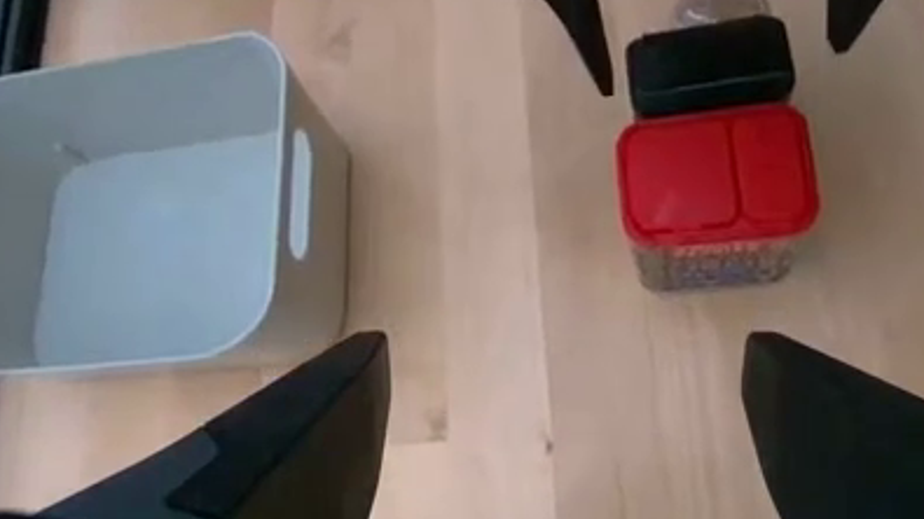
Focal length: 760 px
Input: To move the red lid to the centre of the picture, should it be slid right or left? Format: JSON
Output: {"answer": "left"}
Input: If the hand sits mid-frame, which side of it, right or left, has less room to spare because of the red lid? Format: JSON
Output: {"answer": "right"}
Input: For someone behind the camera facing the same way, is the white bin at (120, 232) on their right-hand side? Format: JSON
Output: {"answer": "no"}
